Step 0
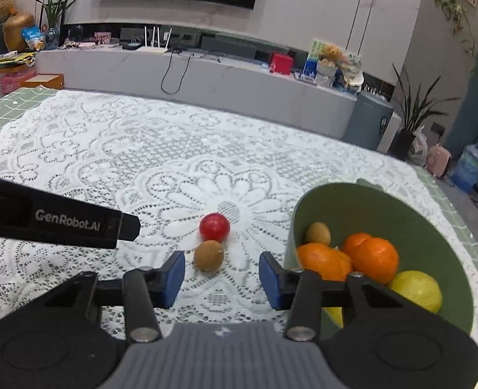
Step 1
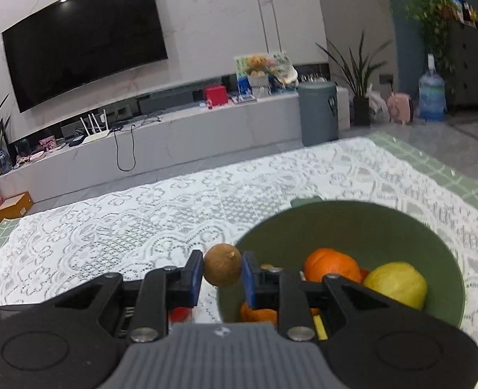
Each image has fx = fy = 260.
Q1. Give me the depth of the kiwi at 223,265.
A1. approx. 136 mm

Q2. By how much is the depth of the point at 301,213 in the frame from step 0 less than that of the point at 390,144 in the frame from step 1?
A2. 340 mm

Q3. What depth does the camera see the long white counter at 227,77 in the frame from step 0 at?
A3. approx. 1585 mm

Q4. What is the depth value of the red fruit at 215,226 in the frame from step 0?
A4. approx. 260 mm

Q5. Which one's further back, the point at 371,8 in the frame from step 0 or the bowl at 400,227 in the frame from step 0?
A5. the point at 371,8 in the frame from step 0

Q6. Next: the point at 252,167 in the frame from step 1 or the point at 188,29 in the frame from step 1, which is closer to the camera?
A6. the point at 252,167 in the frame from step 1

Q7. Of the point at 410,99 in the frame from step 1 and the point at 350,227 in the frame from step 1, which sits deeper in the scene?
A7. the point at 410,99 in the frame from step 1

